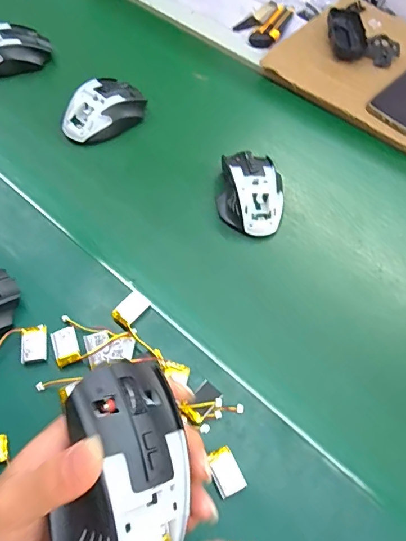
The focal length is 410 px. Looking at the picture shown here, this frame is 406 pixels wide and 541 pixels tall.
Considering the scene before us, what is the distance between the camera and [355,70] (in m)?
0.614

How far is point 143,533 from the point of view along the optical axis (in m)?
0.197

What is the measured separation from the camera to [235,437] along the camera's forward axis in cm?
32.9

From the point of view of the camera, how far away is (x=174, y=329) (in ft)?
1.247

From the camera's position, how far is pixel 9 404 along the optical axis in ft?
1.089

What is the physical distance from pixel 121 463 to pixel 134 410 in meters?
0.026

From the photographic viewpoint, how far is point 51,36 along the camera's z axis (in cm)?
86.1

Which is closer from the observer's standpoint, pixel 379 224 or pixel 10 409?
pixel 10 409

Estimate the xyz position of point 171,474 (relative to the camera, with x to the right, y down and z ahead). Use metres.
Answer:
(-0.016, 0.104, 0.206)

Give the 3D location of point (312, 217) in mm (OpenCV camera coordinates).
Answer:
(129, -62, 478)

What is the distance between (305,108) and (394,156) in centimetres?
14.1

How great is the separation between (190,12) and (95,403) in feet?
2.331

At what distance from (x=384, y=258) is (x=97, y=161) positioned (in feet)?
1.195

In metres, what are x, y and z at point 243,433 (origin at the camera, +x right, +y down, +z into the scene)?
(0.033, 0.133, 0.332)

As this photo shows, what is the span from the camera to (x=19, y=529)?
192 millimetres

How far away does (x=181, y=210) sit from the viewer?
0.482 m

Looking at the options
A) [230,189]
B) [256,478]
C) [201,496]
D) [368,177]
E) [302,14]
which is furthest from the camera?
[302,14]

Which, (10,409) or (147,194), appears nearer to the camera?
(10,409)

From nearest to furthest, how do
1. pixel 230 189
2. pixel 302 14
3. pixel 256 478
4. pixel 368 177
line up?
1. pixel 256 478
2. pixel 230 189
3. pixel 368 177
4. pixel 302 14

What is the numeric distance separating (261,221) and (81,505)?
1.081 ft

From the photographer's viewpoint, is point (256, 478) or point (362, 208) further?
point (362, 208)

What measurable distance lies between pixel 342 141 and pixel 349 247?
187mm

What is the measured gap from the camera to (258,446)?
0.329m
